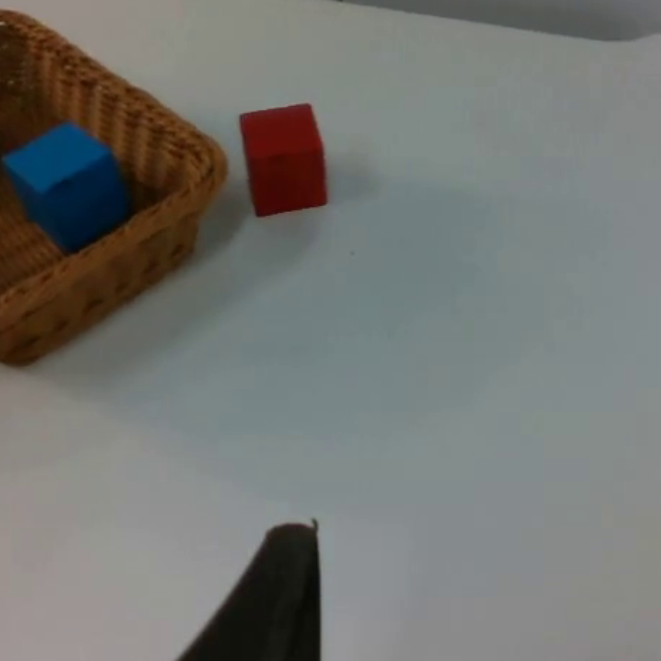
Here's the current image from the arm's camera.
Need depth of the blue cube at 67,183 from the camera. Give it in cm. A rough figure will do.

52 centimetres

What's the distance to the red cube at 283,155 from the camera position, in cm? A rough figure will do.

55 centimetres

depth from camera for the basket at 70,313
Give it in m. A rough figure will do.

0.50 metres

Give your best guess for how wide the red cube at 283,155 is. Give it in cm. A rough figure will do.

5 centimetres

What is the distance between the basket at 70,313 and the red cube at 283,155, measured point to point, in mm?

162 millimetres

